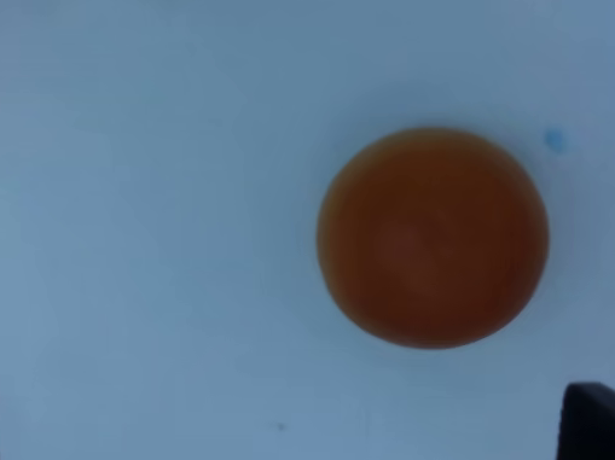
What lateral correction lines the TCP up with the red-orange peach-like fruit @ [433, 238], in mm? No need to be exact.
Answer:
right by 52 mm
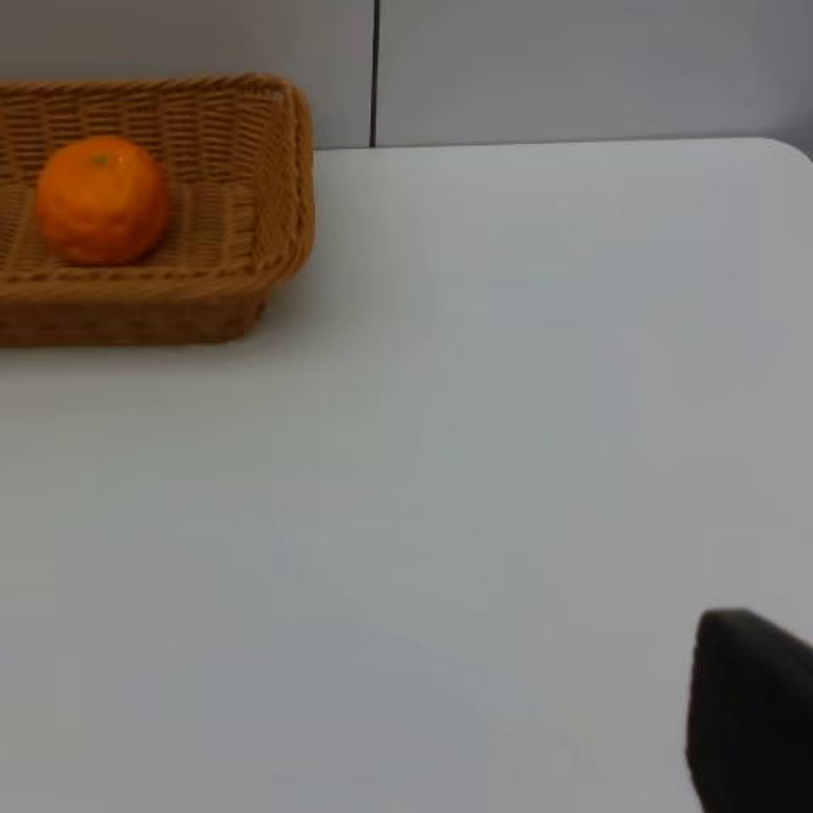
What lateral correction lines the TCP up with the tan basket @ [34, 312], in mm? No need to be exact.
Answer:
left by 111 mm
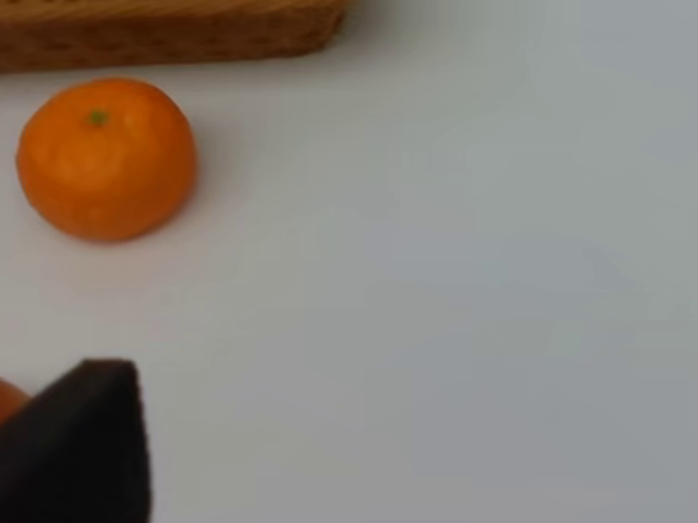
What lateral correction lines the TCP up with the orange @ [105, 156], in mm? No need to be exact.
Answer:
left by 146 mm
